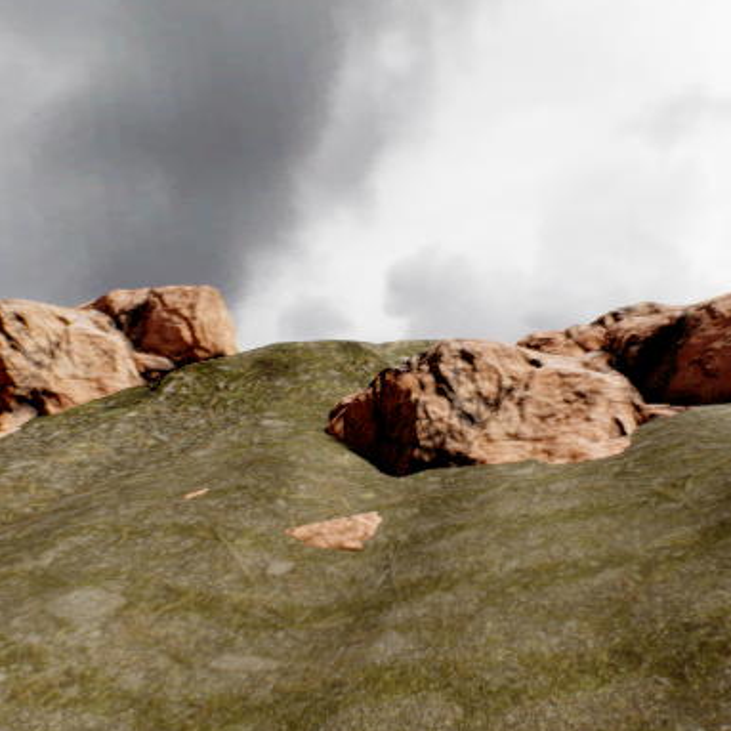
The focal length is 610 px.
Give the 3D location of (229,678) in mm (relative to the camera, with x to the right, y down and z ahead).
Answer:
(-2658, 6294, 12120)

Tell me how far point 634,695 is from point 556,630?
226 cm

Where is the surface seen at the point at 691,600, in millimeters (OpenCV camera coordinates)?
(5323, 3852, 9235)

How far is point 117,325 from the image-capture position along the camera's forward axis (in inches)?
2244

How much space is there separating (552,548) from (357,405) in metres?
18.7

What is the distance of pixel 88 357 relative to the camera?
53108mm

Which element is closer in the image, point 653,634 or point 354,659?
point 653,634

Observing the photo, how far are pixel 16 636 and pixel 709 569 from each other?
14.6 meters

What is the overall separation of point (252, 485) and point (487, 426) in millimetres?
9869

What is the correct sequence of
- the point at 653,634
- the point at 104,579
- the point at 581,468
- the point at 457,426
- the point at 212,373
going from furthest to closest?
the point at 212,373
the point at 457,426
the point at 581,468
the point at 104,579
the point at 653,634

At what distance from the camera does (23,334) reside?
52.1 metres

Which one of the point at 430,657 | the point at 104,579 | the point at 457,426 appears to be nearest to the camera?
the point at 430,657

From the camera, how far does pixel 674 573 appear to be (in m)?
10.4

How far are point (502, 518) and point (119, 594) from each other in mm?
10048

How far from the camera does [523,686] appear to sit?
8.84 meters

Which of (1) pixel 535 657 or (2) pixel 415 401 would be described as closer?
(1) pixel 535 657

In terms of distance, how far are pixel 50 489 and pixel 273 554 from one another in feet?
57.6

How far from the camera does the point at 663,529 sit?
40.8 feet

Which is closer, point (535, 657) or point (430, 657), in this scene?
point (535, 657)

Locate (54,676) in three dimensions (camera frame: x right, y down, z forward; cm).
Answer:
(-627, 640, 1275)

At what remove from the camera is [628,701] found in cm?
775

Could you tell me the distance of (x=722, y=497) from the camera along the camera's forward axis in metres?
12.4

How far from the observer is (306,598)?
49.3 ft
